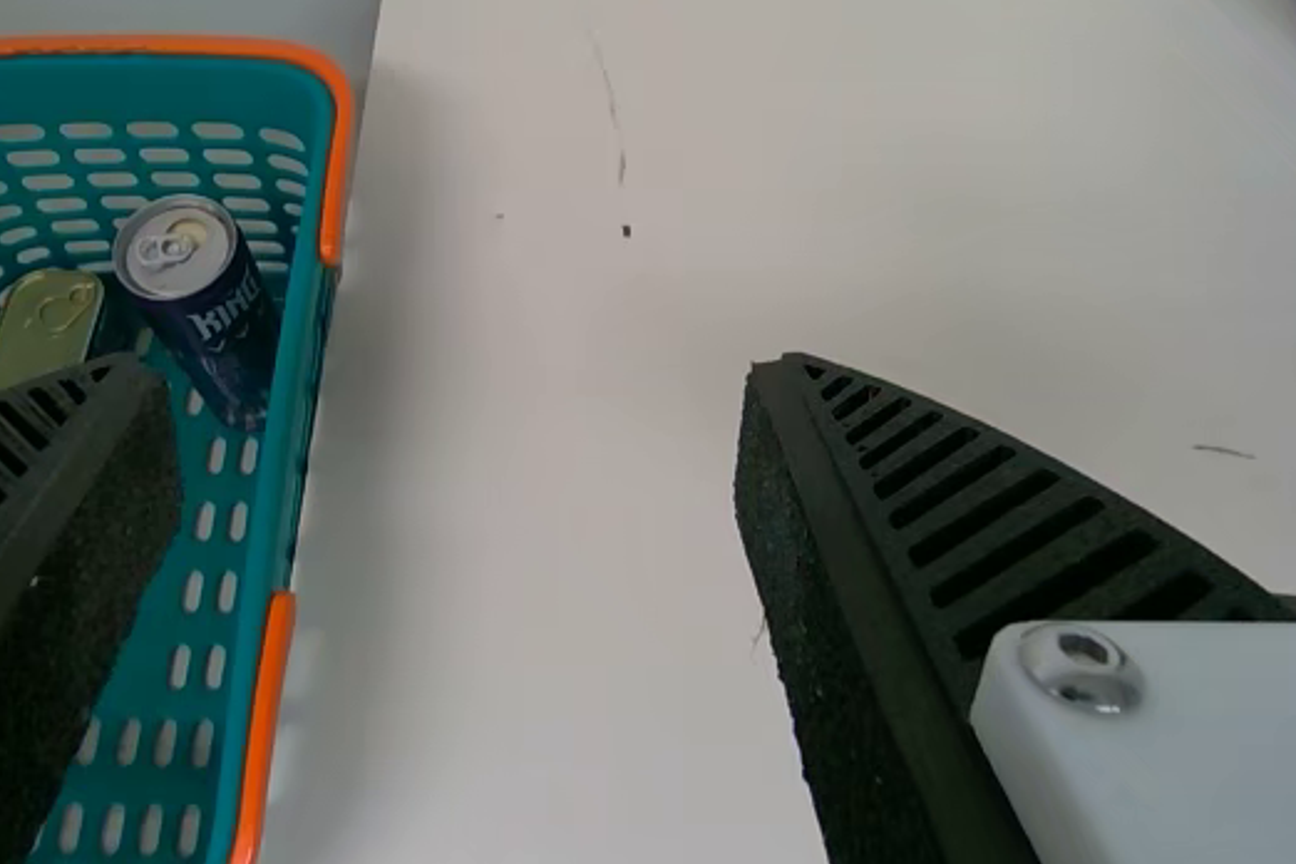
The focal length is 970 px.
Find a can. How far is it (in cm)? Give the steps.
Pixel: (204, 296)
Edge pixels: (163, 341), (261, 283)
Size in pixels = √((261 − 163)² + (341 − 283)²) = 114 px
True size ≈ 5.1 cm
Distance = focal length × true size / size in pixels = 970 × 5.1 / 114 = 43.4 cm
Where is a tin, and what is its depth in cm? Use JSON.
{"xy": [40, 326], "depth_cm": 53.1}
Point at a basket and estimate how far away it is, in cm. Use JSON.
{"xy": [296, 433], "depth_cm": 34.2}
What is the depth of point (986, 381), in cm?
40.4
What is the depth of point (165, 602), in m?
0.503
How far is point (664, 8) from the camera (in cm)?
50.9
